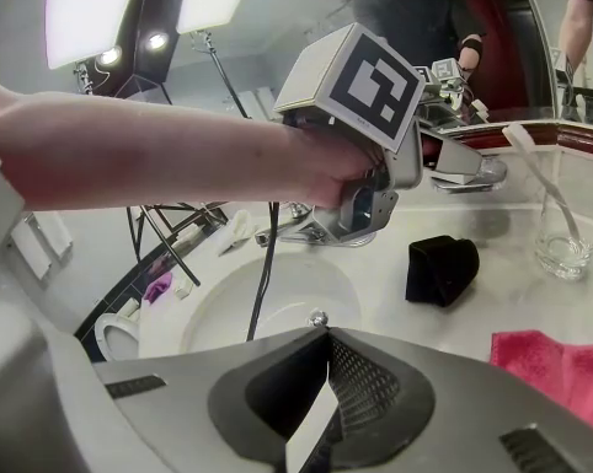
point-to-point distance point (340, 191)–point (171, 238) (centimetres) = 143
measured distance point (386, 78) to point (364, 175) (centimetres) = 8
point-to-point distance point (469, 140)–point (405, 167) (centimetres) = 20
